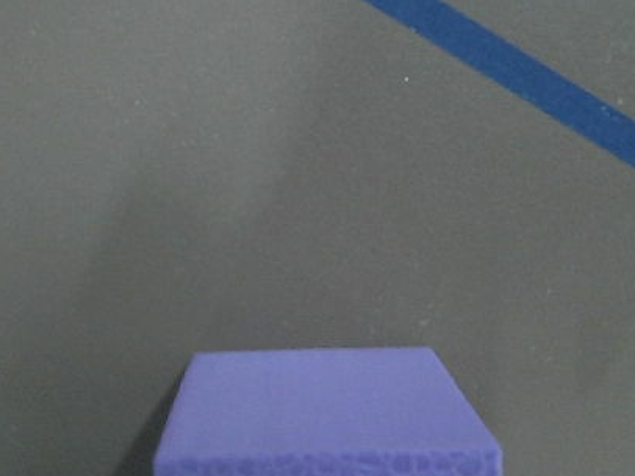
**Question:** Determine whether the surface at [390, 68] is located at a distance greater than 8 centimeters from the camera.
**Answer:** yes

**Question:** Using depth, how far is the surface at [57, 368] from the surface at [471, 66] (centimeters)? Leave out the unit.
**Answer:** 13.0

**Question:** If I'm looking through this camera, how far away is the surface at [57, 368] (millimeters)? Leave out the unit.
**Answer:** 185

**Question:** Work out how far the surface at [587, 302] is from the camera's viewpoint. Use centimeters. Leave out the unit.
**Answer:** 19.2

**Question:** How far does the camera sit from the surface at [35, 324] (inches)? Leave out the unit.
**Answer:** 7.2

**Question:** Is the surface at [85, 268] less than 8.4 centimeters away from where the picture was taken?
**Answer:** no

